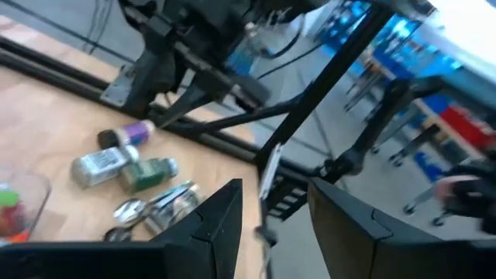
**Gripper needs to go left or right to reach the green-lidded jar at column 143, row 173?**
That's left.

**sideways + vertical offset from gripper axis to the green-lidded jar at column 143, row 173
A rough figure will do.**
Move 21 cm left and 16 cm down.

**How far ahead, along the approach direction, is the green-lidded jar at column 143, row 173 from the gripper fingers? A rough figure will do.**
I'd say 32 cm.

